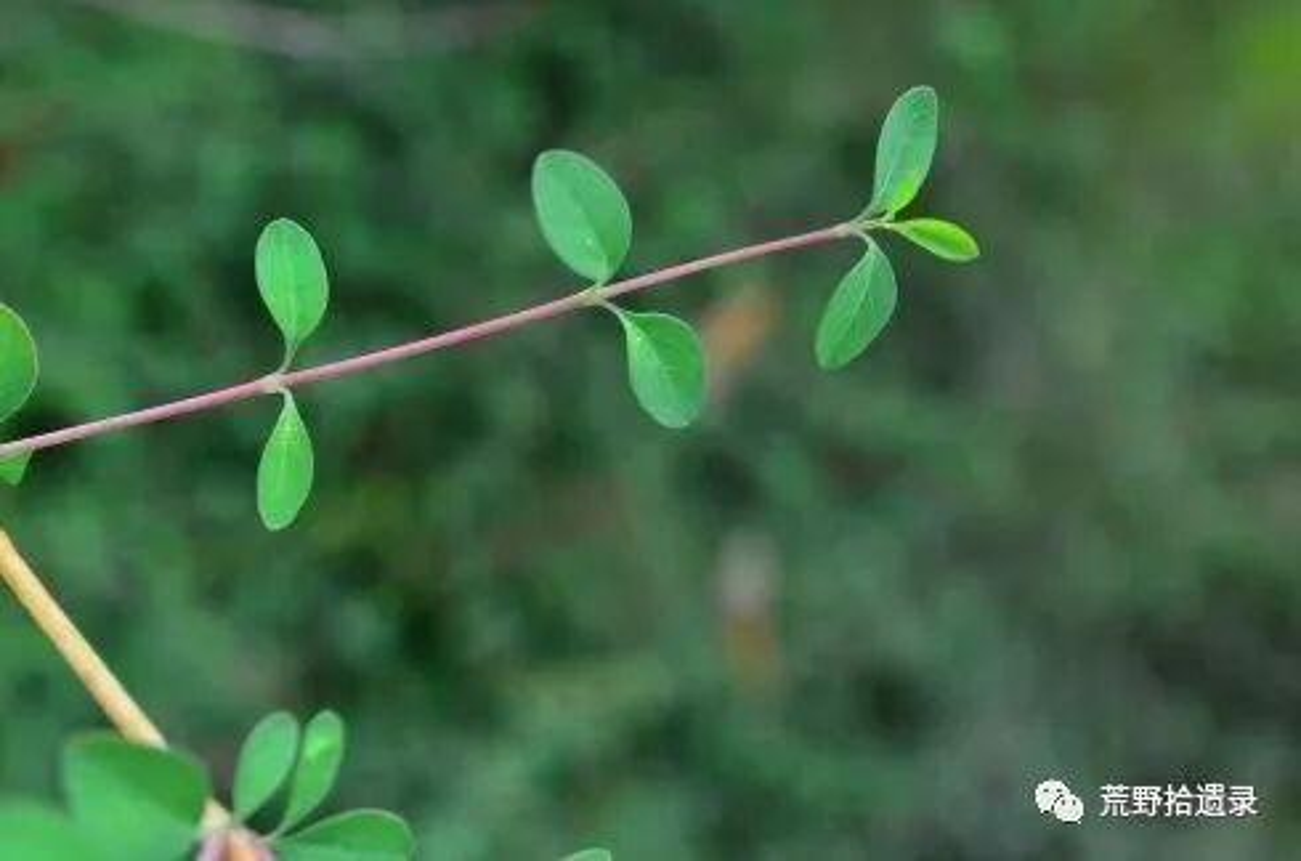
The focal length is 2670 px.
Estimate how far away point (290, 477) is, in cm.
33.6
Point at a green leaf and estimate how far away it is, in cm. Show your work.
Pixel: (290, 280)
Edges: (282, 219), (290, 360)
Span in pixels = sqrt((290 - 282)^2 + (360 - 219)^2) = 141 px
Physical span ≈ 1.8 cm
Depth = focal length * physical span / span in pixels = 2670 * 1.8 / 141 = 34.1 cm
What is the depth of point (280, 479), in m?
0.335
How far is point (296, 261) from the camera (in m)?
0.340
